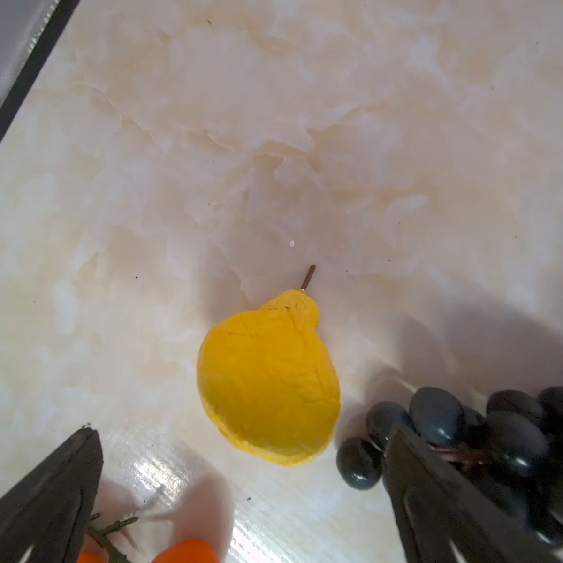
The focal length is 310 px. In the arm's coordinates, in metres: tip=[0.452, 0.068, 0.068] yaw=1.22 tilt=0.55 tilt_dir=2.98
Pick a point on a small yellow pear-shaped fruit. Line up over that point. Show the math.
Small yellow pear-shaped fruit: at (265, 380)
Going straight down, the gripper lands at: (238, 445)
Gap right in the picture: about 0.008 m
Gap up in the picture: about 0.018 m
Picture right, in the arm's axes = (cos(yaw), sin(yaw)) = (cos(1.22), sin(1.22)) = (0.344, 0.939)
Picture up, in the arm's axes = (-sin(yaw), cos(yaw)) = (-0.939, 0.344)
Move = gap right * picture right + gap up * picture up = 0.008 * (0.344, 0.939) + 0.018 * (-0.939, 0.344) = (-0.014, 0.014) m
New position = tip + move = (0.452, 0.068) + (-0.014, 0.014) = (0.438, 0.082) m
Distance to move = sqrt((-0.014)^2 + 0.014^2) = 0.01980 m
Already lined up (within 0.02 m)? 0.01980 < 0.02, so yes
